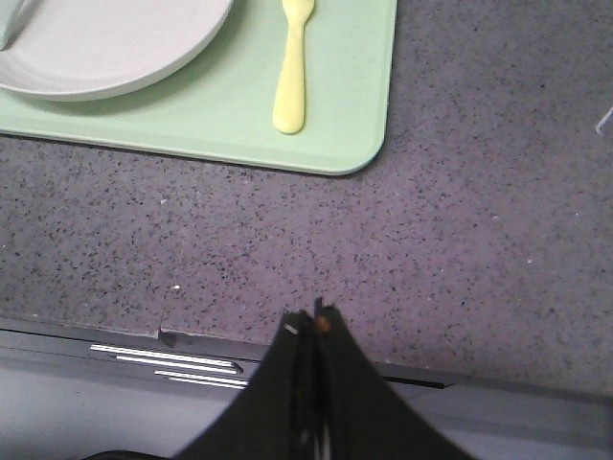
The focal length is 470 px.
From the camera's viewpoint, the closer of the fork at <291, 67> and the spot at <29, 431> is the fork at <291, 67>.
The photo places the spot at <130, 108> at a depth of 34.0 cm.
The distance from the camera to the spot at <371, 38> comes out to 36.6 cm.
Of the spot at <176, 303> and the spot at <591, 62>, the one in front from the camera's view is the spot at <176, 303>.
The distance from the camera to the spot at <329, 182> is 31.6 cm.
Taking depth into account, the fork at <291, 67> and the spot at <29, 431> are 93.0 cm apart.
